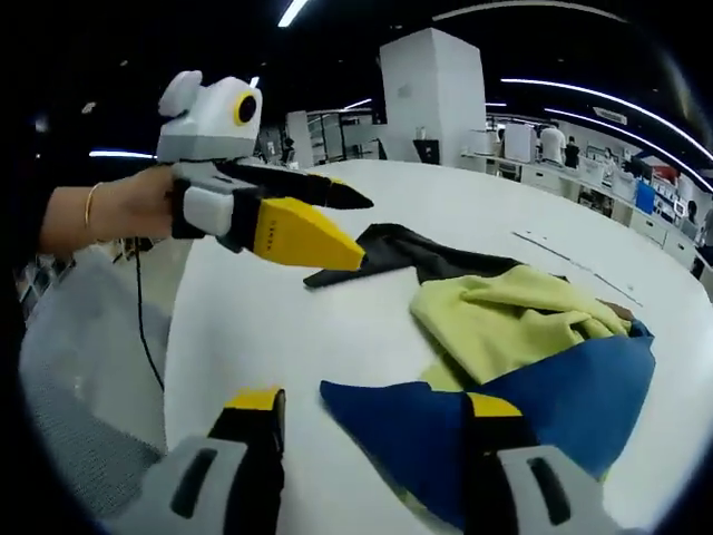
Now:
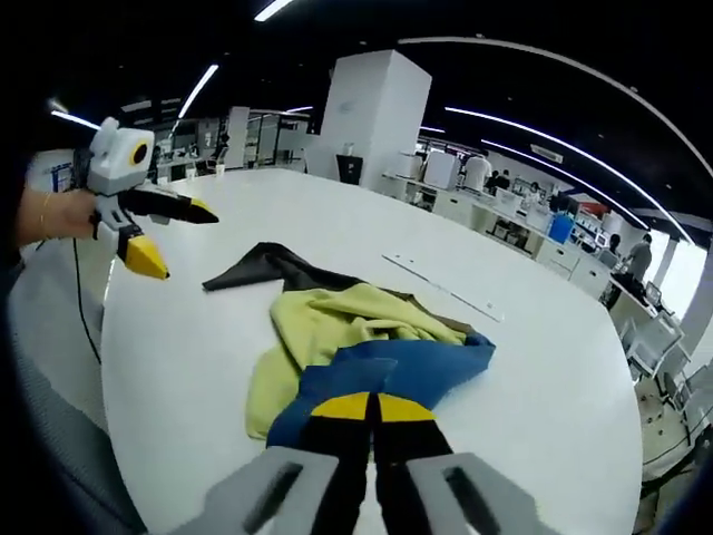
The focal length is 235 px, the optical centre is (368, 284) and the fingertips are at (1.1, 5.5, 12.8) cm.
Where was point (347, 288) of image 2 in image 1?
[502, 272]
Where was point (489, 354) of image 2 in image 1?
[650, 347]
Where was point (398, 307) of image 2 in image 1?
[574, 294]
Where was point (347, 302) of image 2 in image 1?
[510, 291]
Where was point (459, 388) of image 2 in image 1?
[648, 393]
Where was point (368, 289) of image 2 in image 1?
[532, 272]
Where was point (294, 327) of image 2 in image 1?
[454, 327]
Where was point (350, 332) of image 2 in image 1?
[538, 331]
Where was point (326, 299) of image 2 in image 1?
[482, 288]
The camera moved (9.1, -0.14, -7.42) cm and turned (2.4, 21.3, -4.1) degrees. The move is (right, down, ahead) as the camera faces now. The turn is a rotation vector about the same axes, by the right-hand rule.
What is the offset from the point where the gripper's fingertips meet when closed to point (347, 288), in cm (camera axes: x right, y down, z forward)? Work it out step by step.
In image 1: (502, 272)
Lens distortion: too large to triangulate
Depth ~ 36.7 cm
Right of the camera ~ -3.4 cm
Down from the camera ~ 0.5 cm
From the fingertips = (right, down, depth) - fingertips = (-3.4, 0.5, 36.7) - (1.1, 5.5, 12.8) = (-4.5, -5.0, 23.9) cm
Between the fingers? no
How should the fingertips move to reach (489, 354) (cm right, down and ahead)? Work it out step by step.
In image 1: (650, 347)
Lens distortion: too large to triangulate
Depth ~ 28.7 cm
Right of the camera ~ 16.9 cm
Down from the camera ~ 9.8 cm
From the fingertips = (right, down, depth) - fingertips = (16.9, 9.8, 28.7) - (1.1, 5.5, 12.8) = (15.8, 4.3, 15.9) cm
Between the fingers? no
